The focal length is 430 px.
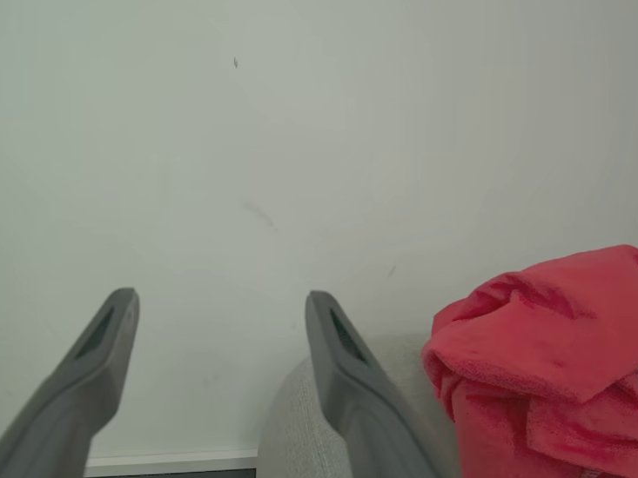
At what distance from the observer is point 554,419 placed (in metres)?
0.213

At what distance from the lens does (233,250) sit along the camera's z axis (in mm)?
501

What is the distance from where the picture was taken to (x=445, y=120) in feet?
1.666

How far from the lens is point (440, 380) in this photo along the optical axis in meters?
0.271

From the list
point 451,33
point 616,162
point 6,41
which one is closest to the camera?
point 6,41

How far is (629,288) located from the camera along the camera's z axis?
0.783 feet

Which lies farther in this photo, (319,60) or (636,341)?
(319,60)

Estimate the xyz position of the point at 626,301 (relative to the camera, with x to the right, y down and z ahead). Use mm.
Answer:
(145, 31, 231)

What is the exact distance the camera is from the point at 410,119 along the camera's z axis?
0.499 meters

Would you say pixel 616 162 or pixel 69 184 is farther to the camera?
pixel 616 162

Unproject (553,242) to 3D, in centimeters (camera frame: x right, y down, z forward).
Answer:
(28.1, 0.7, 58.6)

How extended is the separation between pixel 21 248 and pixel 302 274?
34.0 centimetres

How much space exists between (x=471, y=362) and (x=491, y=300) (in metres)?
0.055

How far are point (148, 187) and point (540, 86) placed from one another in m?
0.438

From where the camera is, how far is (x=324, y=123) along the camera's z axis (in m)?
0.479

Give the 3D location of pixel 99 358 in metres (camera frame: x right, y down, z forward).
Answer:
(-0.043, 0.023, 0.075)

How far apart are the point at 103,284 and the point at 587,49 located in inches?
23.38

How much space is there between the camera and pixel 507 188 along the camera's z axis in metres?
0.550

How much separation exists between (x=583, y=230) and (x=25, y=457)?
646mm

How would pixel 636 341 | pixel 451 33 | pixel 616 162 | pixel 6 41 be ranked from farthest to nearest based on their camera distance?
1. pixel 616 162
2. pixel 451 33
3. pixel 6 41
4. pixel 636 341

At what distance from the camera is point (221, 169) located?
46.8cm

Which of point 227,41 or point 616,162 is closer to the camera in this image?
point 227,41

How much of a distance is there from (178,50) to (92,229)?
217mm
